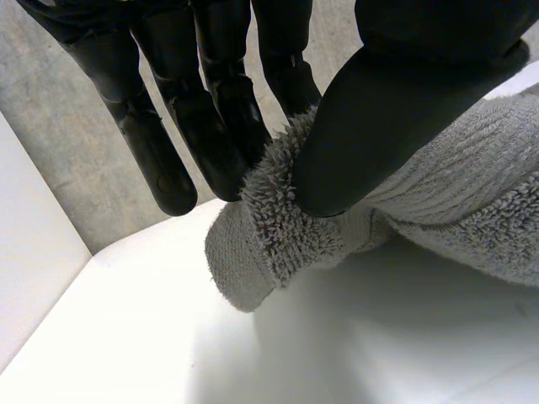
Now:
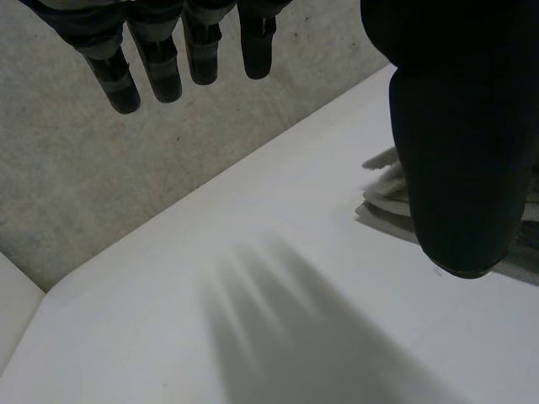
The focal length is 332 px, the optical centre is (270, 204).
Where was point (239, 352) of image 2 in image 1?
[276, 347]
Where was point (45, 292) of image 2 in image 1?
[92, 254]
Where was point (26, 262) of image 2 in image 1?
[81, 222]
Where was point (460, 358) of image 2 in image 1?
out of view
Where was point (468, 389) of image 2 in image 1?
out of view
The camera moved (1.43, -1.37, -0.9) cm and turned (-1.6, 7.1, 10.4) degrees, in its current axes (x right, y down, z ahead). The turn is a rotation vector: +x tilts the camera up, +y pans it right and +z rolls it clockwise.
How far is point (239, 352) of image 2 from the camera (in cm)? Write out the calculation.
Match in image 1: (276, 347)
Lens distortion: small
Without the rotation = (276, 347) rotated by (1.6, -7.1, -10.4) degrees = (260, 337)
Disparity in x = 260 - 239 = 21 px
Pixels from centre = 260 - 270 = -10 px
Depth = (focal length · move right - pixels from centre · move ahead) / disparity = (332 · 1.43 - (-10) · (-0.9)) / 21 = (474.76 - 9) / 21 = 465.76 / 21 = 22.2 cm
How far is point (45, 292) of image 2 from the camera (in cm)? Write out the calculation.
Match in image 1: (92, 254)
Lens distortion: small
Without the rotation = (92, 254) rotated by (1.6, -7.1, -10.4) degrees = (49, 285)
Disparity in y = 285 - 292 = -7 px, too small to triangulate
Estimated depth ≈ 60.4 cm
